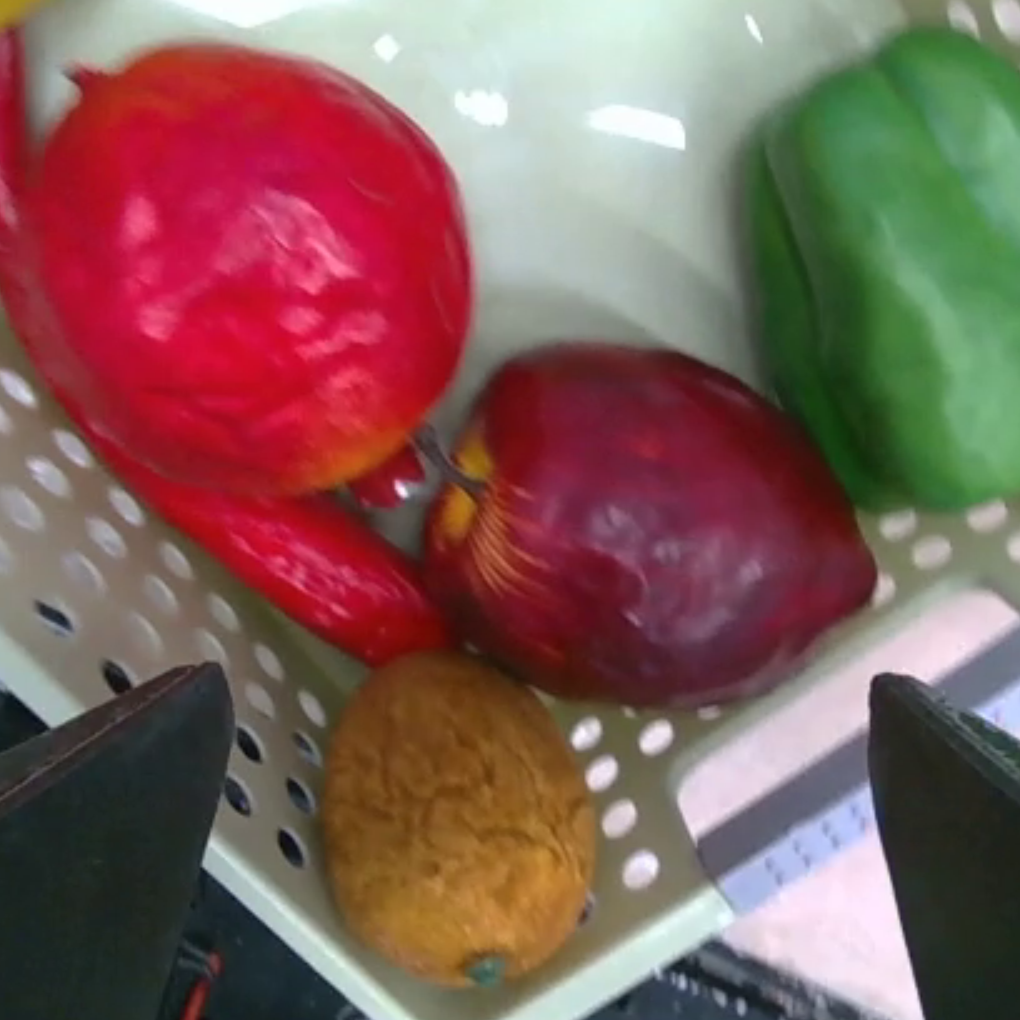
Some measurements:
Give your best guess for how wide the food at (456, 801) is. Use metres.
Probably around 0.050 metres.
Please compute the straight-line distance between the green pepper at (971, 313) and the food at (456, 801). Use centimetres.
About 12.3 centimetres, straight-line.
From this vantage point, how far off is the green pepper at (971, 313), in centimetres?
The camera is 18.6 centimetres from the green pepper at (971, 313).
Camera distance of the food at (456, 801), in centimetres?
About 18.9 centimetres from the camera.
